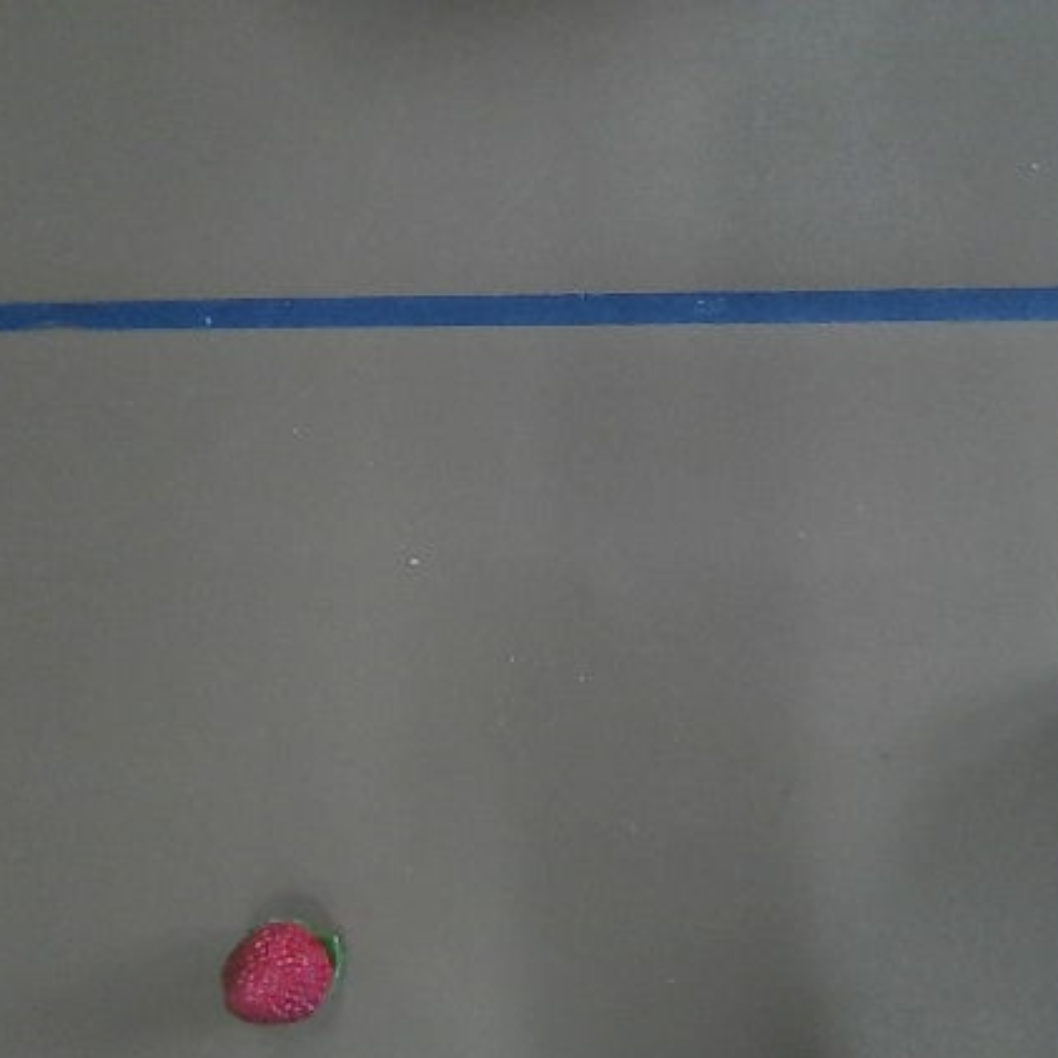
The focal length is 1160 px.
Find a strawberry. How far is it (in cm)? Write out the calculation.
Location: (279, 971)
Endpoints: (227, 959), (329, 988)
Span in the image = sqrt((329 - 227)^2 + (988 - 959)^2) = 106 px
Actual span ≈ 3.1 cm
Distance from the camera = focal length * actual span / span in the image = 1160 * 3.1 / 106 = 33.9 cm
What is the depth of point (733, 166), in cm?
36.2
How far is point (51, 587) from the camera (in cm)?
38.9
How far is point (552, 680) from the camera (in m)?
0.37
